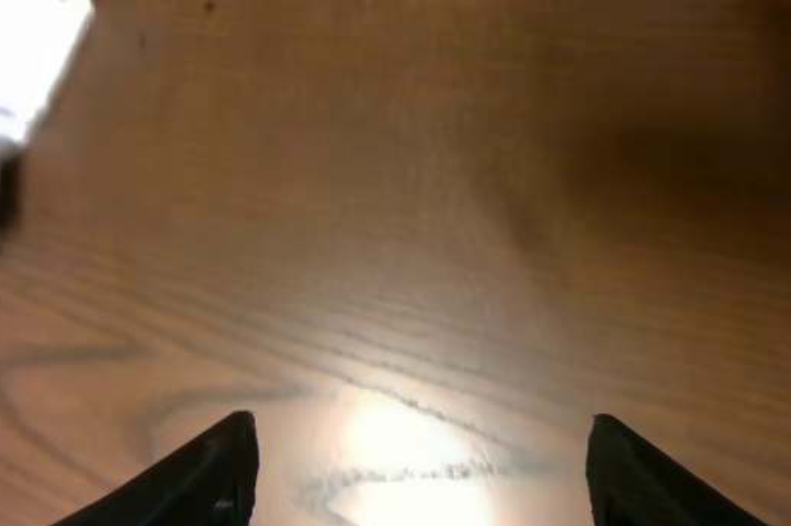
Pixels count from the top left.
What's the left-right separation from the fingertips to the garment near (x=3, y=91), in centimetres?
left 21
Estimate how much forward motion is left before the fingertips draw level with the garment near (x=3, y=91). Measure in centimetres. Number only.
19
